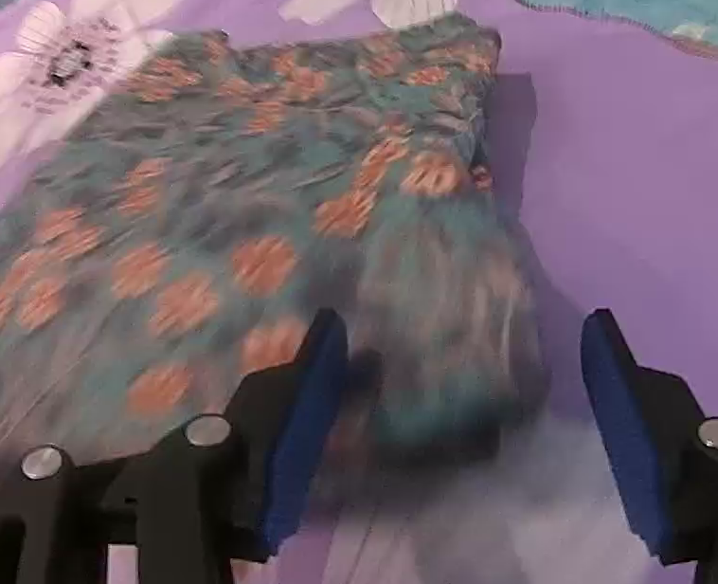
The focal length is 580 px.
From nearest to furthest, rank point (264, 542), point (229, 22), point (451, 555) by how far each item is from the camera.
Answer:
1. point (264, 542)
2. point (451, 555)
3. point (229, 22)

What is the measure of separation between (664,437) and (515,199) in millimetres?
143

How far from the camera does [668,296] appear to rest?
0.543 feet

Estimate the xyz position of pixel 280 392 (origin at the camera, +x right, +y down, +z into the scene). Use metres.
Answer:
(-0.013, 0.017, 0.097)

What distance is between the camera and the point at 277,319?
0.478ft

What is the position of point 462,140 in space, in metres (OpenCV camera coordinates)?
(0.033, -0.048, 0.177)

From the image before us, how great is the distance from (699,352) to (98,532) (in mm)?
160

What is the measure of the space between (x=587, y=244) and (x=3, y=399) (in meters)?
0.201

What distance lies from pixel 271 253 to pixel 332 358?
0.055 meters

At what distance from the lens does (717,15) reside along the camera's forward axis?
11.35 inches

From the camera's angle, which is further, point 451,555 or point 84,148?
point 84,148

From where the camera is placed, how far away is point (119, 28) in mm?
456

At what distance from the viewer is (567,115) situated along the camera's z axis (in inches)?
9.13

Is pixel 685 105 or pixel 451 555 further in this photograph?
pixel 685 105

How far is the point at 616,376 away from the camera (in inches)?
3.71

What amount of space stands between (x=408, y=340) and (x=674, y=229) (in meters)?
0.111

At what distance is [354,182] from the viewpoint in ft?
0.571

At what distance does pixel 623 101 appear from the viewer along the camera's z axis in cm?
23.0

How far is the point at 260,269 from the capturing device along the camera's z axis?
0.158 m

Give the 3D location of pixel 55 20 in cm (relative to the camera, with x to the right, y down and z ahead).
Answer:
(-31.8, -24.7, 48.0)

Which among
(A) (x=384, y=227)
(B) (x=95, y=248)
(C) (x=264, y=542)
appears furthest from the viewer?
(B) (x=95, y=248)

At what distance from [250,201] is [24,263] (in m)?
0.097

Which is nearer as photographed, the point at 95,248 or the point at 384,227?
the point at 384,227
